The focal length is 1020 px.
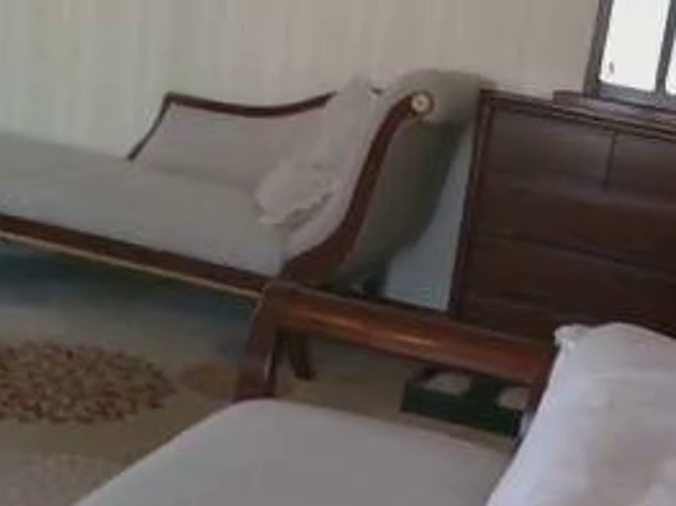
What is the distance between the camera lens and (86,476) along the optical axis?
2.19m

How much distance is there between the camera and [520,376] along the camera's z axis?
4.790ft

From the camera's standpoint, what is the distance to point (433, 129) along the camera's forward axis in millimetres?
2965

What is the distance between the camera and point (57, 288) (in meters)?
3.49

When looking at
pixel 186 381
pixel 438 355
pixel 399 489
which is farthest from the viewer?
pixel 186 381

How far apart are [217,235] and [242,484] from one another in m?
1.83

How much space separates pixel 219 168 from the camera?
3.60 metres

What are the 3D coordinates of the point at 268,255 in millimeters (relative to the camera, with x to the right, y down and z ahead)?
(-185, 13, 2943)

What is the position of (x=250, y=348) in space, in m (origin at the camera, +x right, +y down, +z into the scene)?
(-0.129, 0.147, 1.587)

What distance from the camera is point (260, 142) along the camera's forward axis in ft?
11.67

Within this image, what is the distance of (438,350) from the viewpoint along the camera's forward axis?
4.952 ft

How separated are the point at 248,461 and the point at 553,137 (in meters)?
1.83

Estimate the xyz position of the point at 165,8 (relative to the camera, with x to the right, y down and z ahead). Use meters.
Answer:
(-0.556, -0.806, 3.735)

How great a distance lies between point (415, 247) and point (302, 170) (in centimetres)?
51.8

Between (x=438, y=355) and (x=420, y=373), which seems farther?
(x=420, y=373)

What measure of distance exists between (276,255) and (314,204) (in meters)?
0.19

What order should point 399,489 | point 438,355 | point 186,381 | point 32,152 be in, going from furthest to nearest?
point 32,152 → point 186,381 → point 438,355 → point 399,489

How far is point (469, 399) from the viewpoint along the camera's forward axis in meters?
2.83

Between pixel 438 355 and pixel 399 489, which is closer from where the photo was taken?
pixel 399 489

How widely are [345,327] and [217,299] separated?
206.4 cm

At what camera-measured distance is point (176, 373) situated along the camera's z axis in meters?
2.85

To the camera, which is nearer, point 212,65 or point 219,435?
point 219,435

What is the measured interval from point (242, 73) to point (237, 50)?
0.08 m
